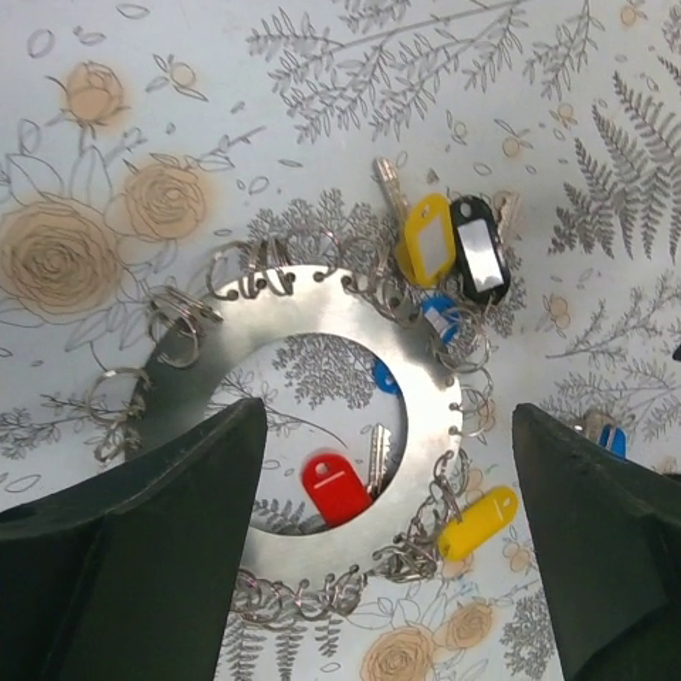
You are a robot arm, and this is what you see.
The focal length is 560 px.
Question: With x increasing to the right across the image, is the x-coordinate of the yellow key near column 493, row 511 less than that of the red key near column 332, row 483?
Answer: No.

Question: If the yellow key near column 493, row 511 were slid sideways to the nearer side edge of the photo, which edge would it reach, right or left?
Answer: Right.

